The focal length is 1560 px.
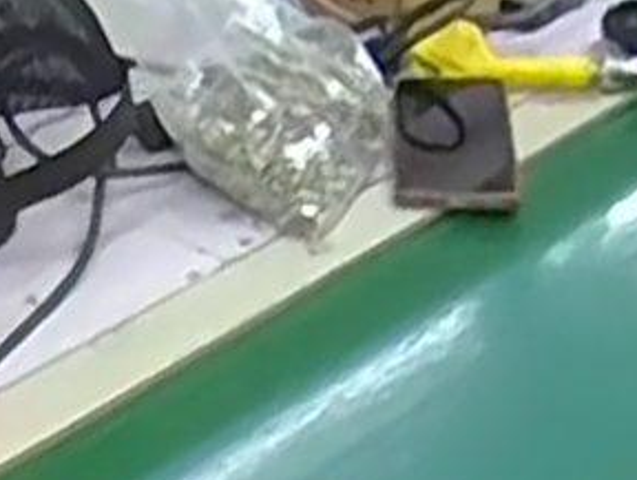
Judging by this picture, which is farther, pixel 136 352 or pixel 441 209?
pixel 441 209

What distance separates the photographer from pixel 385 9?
1.141 metres

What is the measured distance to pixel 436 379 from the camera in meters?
0.863

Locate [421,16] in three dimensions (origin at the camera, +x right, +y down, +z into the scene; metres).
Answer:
(0.073, -0.160, 1.144)

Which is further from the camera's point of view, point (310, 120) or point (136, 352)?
point (310, 120)

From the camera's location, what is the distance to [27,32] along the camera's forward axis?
3.128 feet

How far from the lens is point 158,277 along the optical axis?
0.917 meters

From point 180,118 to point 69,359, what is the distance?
0.712ft

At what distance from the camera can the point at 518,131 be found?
3.625 feet

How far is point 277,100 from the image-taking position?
978mm

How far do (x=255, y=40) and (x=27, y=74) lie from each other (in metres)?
0.145

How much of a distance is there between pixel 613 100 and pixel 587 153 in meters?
0.048

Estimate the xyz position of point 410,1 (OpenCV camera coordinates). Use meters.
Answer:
(0.065, -0.171, 1.144)

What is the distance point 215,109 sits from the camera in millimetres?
986

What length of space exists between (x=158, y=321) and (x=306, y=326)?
3.92 inches

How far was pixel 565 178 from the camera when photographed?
1142 mm

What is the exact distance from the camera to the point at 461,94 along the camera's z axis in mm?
1162

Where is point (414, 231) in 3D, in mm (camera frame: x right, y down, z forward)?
(59, -5, 980)

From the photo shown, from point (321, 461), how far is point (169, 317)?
0.494 ft

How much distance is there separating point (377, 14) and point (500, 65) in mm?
96
